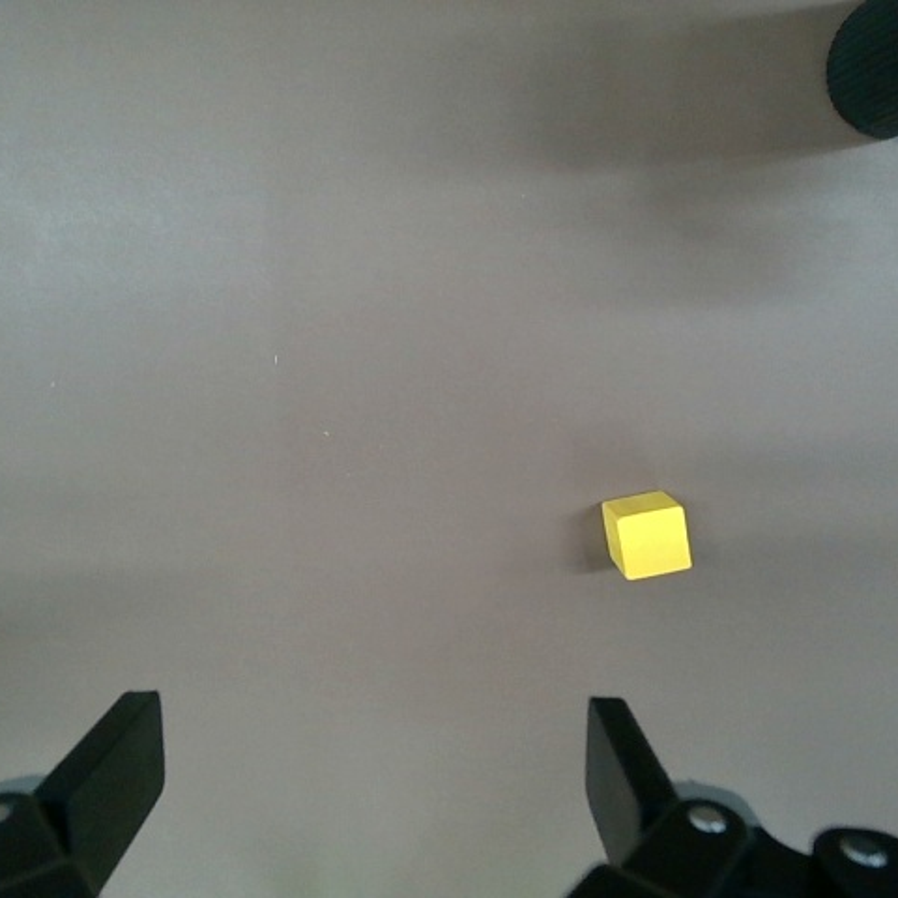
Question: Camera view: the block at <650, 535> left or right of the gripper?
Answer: right

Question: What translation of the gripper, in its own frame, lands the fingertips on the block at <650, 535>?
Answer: right by 176 millimeters, down by 44 millimeters, forward by 362 millimeters

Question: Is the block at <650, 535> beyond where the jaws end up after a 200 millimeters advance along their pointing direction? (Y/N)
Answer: Y

